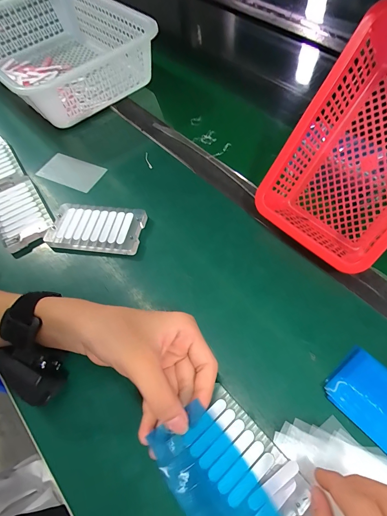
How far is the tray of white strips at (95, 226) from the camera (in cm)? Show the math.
Edges: (50, 227), (140, 234)
Actual size ≈ 11.9 cm
Size in the image = √((140 − 50)² + (234 − 227)²) = 90 px
Focal length ≈ 270 px
Distance = focal length × actual size / size in the image = 270 × 11.9 / 90 = 35.7 cm
